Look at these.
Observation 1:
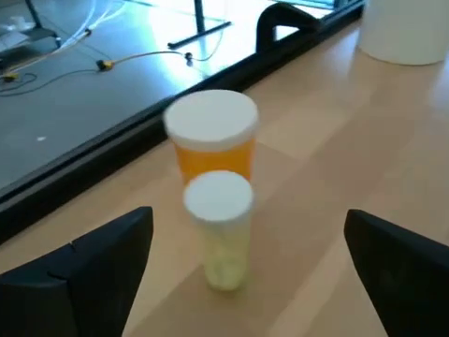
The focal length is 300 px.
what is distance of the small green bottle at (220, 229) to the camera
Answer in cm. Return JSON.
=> {"estimate_cm": 11.2}
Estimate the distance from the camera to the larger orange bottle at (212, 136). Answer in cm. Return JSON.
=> {"estimate_cm": 13.8}
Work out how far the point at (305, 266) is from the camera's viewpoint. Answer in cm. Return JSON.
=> {"estimate_cm": 16.0}
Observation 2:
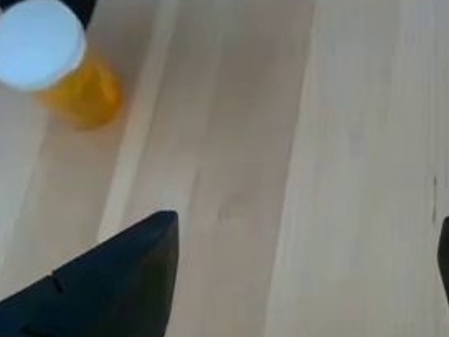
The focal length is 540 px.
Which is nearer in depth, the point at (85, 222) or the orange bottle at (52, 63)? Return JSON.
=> {"estimate": "orange bottle at (52, 63)"}
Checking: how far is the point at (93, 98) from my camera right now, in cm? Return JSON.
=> {"estimate_cm": 27.6}
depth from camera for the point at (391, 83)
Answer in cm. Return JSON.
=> {"estimate_cm": 28.0}
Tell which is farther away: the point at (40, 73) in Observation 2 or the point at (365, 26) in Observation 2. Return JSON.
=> {"estimate": "point at (365, 26) in Observation 2"}
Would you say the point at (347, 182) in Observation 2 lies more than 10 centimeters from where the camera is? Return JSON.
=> {"estimate": true}
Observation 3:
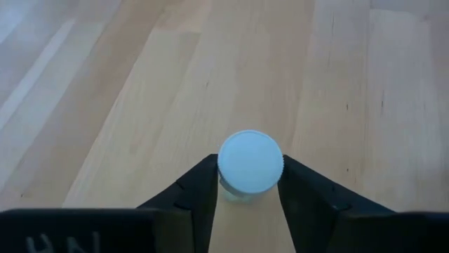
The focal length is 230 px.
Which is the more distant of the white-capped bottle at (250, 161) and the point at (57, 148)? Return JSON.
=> {"estimate": "point at (57, 148)"}
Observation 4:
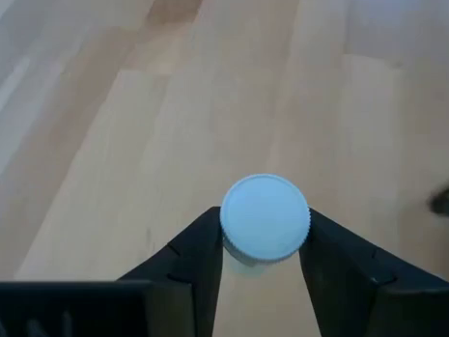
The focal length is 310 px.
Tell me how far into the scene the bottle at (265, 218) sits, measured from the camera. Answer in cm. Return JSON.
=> {"estimate_cm": 9.1}
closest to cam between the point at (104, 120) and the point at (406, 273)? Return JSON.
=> {"estimate": "point at (406, 273)"}
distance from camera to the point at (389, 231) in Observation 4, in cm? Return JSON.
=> {"estimate_cm": 20.2}
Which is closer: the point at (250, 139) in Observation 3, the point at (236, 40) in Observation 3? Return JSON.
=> {"estimate": "point at (250, 139) in Observation 3"}
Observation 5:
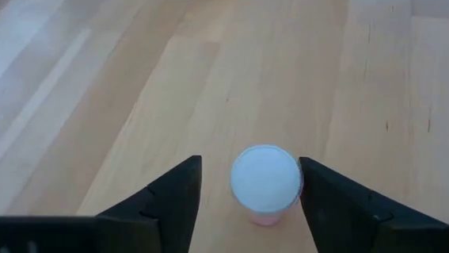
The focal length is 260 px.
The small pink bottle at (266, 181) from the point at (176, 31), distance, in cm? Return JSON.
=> {"estimate_cm": 17.8}
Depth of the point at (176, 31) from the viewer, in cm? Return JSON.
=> {"estimate_cm": 22.8}
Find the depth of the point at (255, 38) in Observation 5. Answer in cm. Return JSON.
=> {"estimate_cm": 21.2}
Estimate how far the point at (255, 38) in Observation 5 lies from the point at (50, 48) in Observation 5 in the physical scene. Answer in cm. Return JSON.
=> {"estimate_cm": 19.3}
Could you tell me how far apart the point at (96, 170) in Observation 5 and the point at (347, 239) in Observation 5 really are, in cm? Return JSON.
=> {"estimate_cm": 16.2}
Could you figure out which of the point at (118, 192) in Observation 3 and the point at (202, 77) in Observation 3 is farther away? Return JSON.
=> {"estimate": "point at (202, 77) in Observation 3"}
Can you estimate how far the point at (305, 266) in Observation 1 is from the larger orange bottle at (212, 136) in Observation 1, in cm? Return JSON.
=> {"estimate_cm": 8.5}
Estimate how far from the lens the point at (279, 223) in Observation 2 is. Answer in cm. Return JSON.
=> {"estimate_cm": 27.1}
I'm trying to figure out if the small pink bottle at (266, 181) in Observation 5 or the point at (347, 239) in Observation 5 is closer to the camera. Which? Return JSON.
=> {"estimate": "point at (347, 239) in Observation 5"}
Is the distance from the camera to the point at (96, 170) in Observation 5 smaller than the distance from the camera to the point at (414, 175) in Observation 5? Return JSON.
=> {"estimate": false}
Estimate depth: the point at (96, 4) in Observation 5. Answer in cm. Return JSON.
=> {"estimate_cm": 26.4}
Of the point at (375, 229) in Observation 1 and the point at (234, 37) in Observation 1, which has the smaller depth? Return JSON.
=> {"estimate": "point at (375, 229) in Observation 1"}
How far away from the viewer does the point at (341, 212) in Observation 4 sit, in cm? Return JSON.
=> {"estimate_cm": 20.9}
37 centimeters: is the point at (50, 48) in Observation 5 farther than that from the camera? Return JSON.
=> {"estimate": false}
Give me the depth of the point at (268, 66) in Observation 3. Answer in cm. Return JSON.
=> {"estimate_cm": 18.5}
